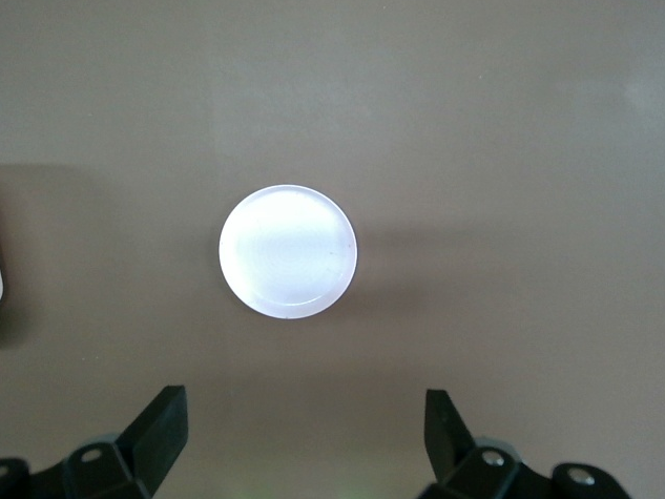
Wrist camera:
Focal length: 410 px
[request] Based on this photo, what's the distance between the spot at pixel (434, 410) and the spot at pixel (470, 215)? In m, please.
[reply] Close to 0.464 m.
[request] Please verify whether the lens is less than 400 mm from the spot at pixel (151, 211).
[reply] Nope.
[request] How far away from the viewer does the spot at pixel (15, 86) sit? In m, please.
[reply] It's 0.517 m away.
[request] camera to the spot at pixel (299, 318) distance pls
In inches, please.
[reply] About 23.1 in.
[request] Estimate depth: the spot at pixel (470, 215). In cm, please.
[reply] That's 56.0 cm.
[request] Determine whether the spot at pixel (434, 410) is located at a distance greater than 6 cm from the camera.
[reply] Yep.
